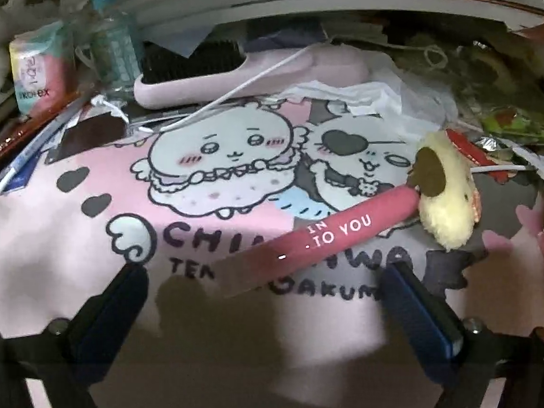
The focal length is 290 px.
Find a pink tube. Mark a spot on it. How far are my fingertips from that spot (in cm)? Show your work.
Where the fingertips would meet: pixel (268, 260), depth ~ 12.9 cm
Pink tube: pixel (251, 269), depth ~ 11.4 cm
Ahead = object depth - fingertip depth = 11.4 - 12.9 = -1.5 cm
Right of the fingertips ~ -0.7 cm
Down from the fingertips ~ -0.1 cm
Straight-line distance = sqrt(ahead**2 + right**2 + down**2) = sqrt((-1.5)**2 + (-0.7)**2 + (-0.1)**2) = 1.7 cm
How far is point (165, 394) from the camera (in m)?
0.086
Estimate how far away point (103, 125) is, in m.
0.224
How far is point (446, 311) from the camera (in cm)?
6.9
